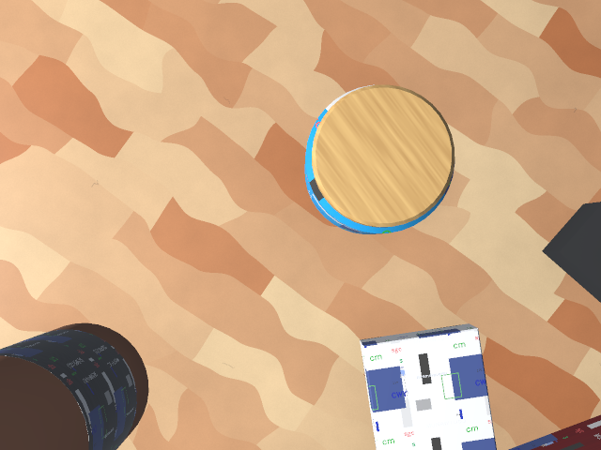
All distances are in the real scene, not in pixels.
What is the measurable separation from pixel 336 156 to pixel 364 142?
0.67 inches

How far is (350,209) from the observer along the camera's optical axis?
0.442 metres

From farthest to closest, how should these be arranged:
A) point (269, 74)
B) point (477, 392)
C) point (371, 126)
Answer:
point (269, 74), point (477, 392), point (371, 126)

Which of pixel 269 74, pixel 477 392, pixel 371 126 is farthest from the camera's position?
pixel 269 74

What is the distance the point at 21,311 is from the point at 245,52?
0.232m

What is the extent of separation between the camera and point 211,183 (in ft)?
1.807

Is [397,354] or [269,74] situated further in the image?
[269,74]

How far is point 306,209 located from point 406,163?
0.403ft

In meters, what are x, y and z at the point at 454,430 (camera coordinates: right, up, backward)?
(0.098, -0.131, -0.518)

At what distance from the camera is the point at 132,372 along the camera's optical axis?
51.3 centimetres

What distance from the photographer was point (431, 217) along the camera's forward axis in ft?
1.806

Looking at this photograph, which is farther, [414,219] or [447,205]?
[447,205]

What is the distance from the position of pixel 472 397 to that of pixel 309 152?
0.193 m

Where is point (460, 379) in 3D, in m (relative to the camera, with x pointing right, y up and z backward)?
(0.102, -0.098, -0.518)

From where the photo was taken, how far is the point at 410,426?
51.8 cm

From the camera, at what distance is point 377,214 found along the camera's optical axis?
0.442 m

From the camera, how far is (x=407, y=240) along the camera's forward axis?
0.550 metres

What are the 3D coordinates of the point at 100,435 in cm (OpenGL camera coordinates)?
(-10.2, -10.7, -41.5)

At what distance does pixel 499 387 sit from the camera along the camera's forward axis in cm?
54.8

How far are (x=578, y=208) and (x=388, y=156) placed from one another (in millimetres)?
179

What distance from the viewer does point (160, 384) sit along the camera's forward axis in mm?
548

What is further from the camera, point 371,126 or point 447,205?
point 447,205

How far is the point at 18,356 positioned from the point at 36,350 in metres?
0.024
